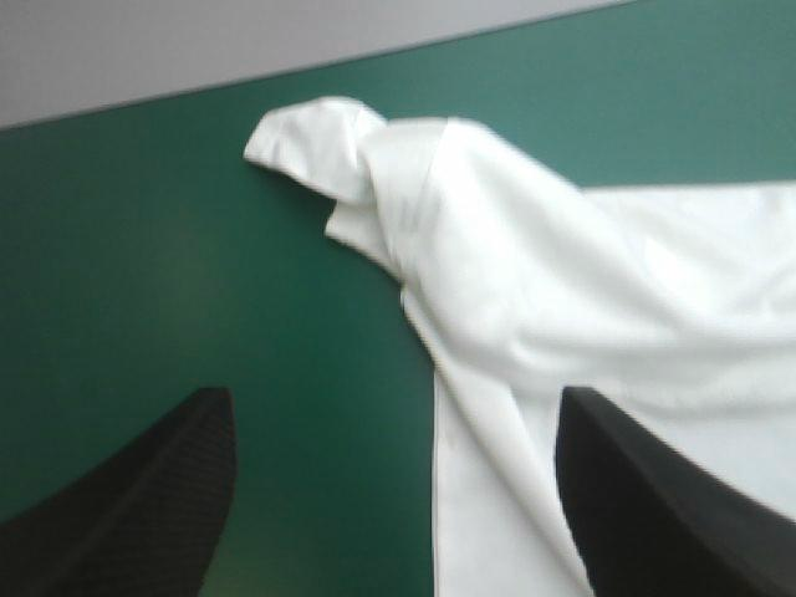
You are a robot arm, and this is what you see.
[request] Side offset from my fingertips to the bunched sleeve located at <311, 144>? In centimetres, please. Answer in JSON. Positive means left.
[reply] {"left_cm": 4.8}
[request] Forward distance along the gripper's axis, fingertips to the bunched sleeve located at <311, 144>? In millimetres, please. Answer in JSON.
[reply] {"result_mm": 268}
